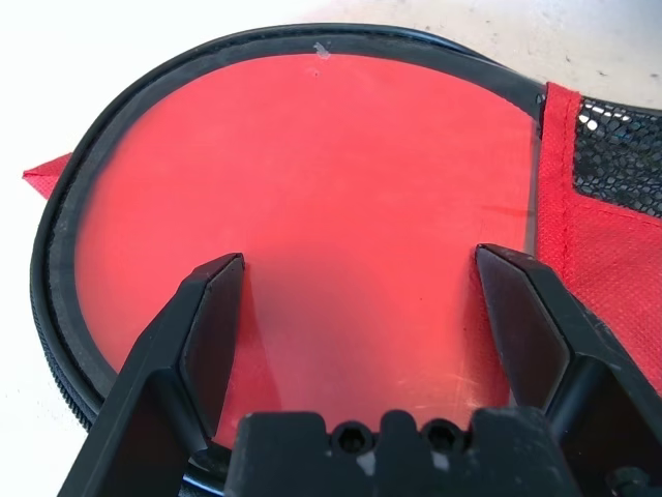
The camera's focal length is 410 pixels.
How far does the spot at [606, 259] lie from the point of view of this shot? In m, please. About 0.121 m from the camera.
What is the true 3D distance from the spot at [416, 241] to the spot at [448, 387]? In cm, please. Straight line: 4.4 cm.
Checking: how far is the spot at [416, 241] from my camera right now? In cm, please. Estimated at 12.7 cm.
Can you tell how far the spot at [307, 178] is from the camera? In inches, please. 5.5 in.
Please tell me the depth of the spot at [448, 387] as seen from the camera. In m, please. 0.108 m, roughly.
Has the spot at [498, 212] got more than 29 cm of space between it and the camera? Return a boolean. False
